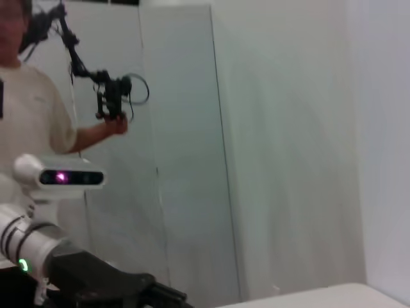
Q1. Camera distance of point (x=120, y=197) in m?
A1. 1.70 metres

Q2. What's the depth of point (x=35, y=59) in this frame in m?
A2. 1.47 metres

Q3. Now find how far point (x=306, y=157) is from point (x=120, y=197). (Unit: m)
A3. 0.92 metres

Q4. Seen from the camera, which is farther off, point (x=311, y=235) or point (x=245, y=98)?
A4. point (x=245, y=98)

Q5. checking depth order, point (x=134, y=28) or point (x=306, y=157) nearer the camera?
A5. point (x=306, y=157)

